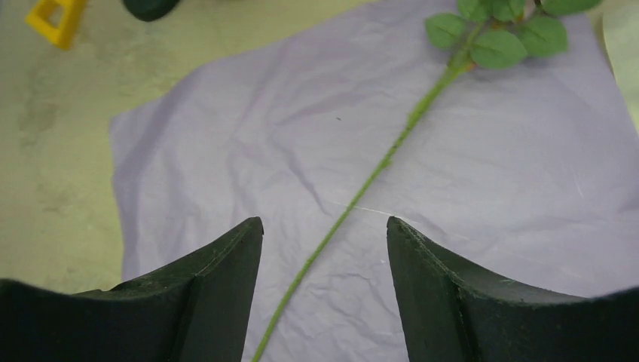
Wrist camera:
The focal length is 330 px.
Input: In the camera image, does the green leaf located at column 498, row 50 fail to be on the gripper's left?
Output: yes
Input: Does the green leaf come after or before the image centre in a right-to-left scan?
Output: before
